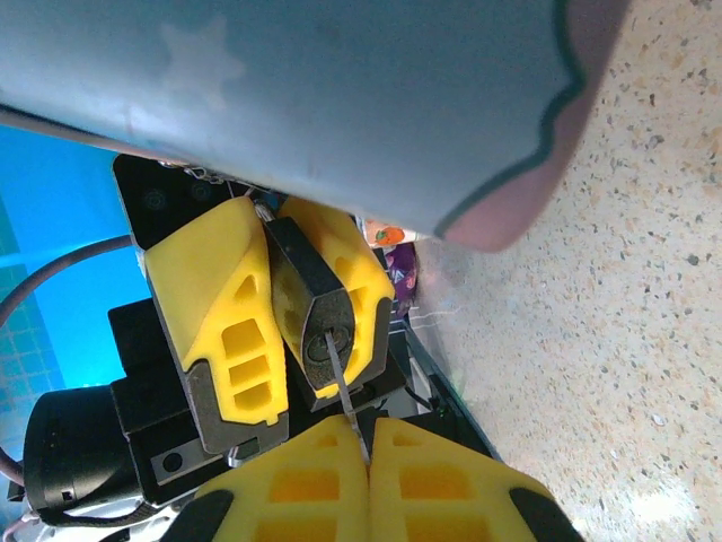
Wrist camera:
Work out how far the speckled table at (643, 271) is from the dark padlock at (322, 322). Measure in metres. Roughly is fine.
around 0.12 metres
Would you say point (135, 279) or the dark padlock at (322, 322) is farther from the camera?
point (135, 279)
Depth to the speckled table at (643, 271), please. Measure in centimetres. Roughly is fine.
around 15 centimetres
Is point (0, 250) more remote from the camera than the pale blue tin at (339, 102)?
yes
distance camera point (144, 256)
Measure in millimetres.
around 111 millimetres
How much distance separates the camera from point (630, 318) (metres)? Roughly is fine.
around 0.16 metres
